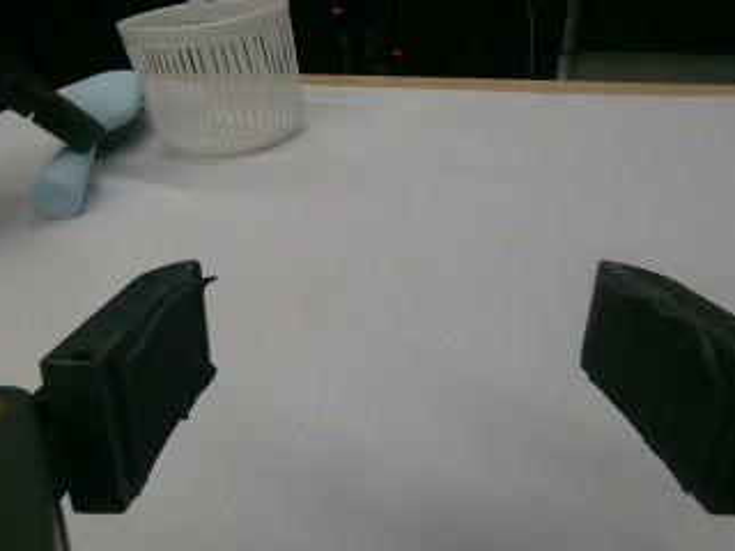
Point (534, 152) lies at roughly 13 inches from the camera.
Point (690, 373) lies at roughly 3 inches from the camera.
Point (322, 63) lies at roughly 79 inches from the camera.
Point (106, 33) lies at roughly 53 inches from the camera.
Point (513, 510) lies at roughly 6 inches from the camera.
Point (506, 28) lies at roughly 64 inches from the camera.
